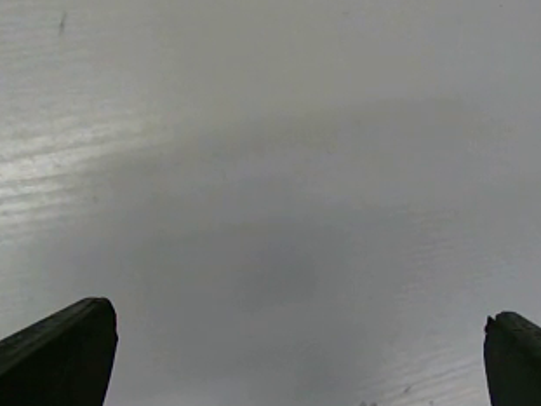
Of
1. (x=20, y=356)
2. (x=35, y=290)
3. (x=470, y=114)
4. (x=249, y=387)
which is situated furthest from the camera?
(x=470, y=114)

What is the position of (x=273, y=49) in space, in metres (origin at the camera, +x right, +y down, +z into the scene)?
(0.002, -0.066, 0.301)

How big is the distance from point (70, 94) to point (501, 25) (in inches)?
7.85

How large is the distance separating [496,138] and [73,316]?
0.25m

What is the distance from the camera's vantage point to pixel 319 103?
0.30m

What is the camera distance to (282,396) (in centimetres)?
30.5

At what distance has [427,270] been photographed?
1.046 ft

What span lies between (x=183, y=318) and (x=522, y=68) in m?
0.20

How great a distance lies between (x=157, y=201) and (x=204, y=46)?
0.223ft

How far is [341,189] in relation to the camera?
1.012ft

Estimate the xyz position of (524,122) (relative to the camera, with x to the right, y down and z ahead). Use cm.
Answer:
(12.5, -3.9, 32.8)

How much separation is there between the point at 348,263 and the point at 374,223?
0.072 ft

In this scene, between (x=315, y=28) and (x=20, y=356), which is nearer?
(x=20, y=356)

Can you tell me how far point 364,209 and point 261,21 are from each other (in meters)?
0.09

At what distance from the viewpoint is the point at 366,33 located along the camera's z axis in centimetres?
31.0

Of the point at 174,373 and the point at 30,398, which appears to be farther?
the point at 174,373

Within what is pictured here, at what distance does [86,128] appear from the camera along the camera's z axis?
0.933 feet

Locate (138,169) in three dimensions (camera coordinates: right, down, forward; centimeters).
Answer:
(-5.4, -1.3, 28.9)

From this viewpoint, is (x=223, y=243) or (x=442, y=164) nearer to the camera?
(x=223, y=243)

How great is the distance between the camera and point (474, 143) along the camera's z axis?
1.058ft

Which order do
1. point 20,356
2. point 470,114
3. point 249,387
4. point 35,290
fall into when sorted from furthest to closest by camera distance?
point 470,114 → point 249,387 → point 35,290 → point 20,356

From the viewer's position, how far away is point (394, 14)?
0.31 metres

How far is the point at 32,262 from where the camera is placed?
0.28 meters
